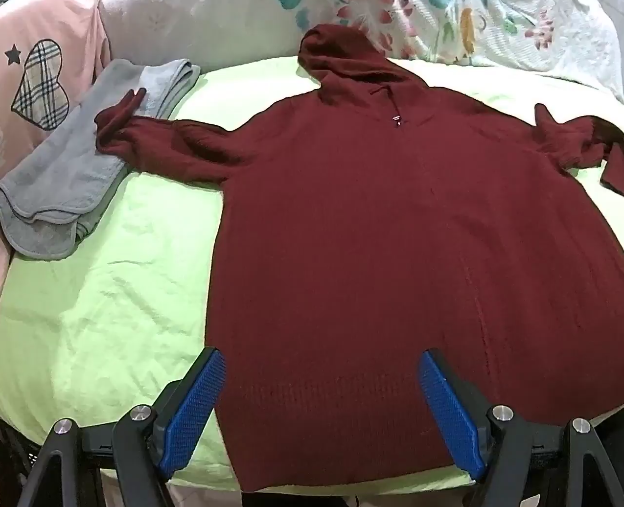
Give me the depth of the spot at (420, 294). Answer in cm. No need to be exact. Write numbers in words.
twenty-four centimetres
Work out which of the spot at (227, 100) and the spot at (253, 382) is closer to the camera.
the spot at (253, 382)
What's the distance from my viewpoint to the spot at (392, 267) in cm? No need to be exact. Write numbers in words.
twenty-six centimetres
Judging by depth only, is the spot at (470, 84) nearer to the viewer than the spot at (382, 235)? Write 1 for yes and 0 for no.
0
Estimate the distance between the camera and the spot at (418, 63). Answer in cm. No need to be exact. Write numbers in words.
fifty-four centimetres
